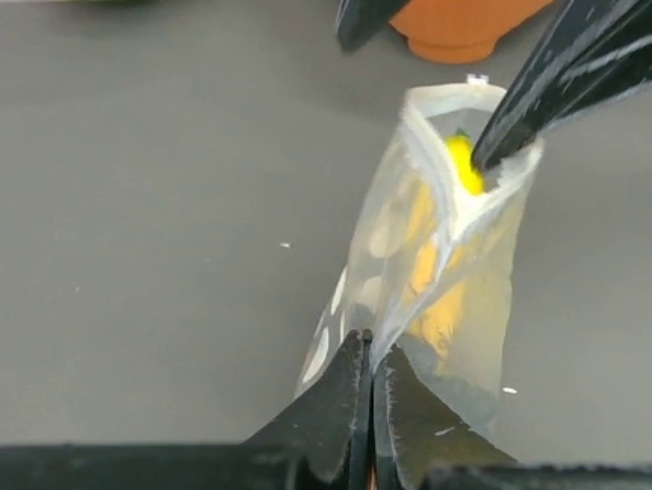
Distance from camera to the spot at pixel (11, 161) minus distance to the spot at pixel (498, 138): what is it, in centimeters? 33.2 cm
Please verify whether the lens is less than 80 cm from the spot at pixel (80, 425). yes
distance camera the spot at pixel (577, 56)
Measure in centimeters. 16.2 cm
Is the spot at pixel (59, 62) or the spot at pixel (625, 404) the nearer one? the spot at pixel (625, 404)
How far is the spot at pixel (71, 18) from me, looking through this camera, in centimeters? 56.9 cm
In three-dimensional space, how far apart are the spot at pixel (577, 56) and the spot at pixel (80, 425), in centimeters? 37.9 cm
